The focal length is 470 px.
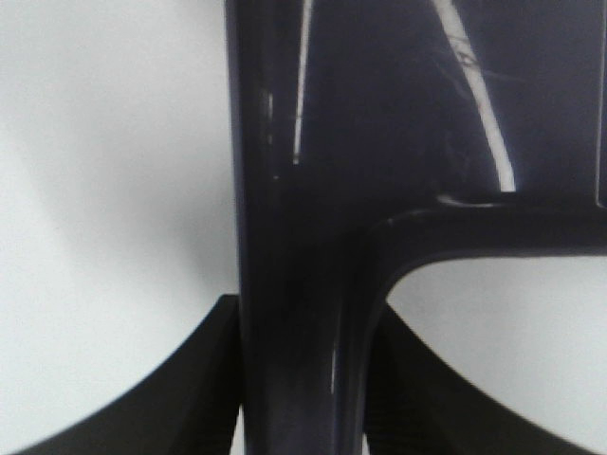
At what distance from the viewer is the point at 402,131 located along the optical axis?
0.129 m

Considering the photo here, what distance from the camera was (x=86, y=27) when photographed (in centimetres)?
12.6

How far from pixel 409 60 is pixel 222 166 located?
6.0 centimetres

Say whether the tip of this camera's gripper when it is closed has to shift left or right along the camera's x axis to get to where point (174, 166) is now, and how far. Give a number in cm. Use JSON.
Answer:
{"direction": "left", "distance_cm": 3.8}

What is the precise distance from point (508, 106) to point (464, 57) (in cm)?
1.9

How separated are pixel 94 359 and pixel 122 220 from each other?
0.059m

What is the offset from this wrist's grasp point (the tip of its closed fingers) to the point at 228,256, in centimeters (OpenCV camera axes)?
(-2.4, -1.6, 3.0)

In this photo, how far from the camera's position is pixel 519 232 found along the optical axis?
0.468 ft

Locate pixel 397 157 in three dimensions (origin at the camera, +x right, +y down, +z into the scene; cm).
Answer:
(2.7, -1.4, 13.1)

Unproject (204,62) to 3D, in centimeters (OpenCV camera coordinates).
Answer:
(-2.6, -3.9, 12.7)

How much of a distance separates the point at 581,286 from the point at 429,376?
9.7cm

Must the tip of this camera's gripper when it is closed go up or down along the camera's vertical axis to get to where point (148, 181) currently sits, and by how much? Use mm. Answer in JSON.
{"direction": "up", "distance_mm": 39}

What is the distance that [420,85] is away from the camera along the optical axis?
12.5 centimetres

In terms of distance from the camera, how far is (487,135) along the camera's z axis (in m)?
0.130

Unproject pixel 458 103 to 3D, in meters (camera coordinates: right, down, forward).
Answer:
(0.042, -0.028, 0.127)

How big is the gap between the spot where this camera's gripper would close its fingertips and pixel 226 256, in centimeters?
4.1

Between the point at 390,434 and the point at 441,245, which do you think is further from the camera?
the point at 441,245

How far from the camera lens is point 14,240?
0.499 feet

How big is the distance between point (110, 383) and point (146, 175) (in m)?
0.085

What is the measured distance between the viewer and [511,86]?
0.126 metres

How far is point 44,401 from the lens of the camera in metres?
0.181

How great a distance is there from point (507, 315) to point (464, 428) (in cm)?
10.2

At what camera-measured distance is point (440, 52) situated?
0.122m

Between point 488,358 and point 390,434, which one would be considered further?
point 488,358

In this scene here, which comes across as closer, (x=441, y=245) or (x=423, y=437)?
(x=423, y=437)
